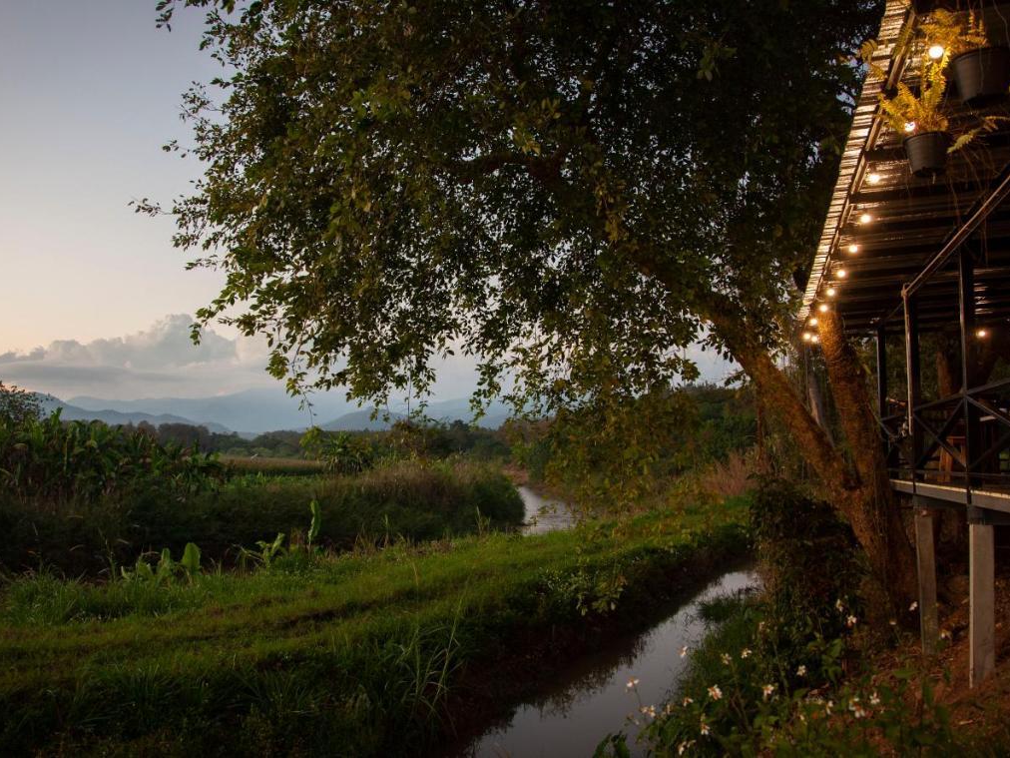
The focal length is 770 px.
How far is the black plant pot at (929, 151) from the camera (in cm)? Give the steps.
Edges: (904, 145), (949, 145)
True size ≈ 23.9 cm
Apparent size = 949 − 904 = 45 px
Depth = focal length × true size ÷ apparent size = 770 × 23.9 ÷ 45 = 409.0 cm
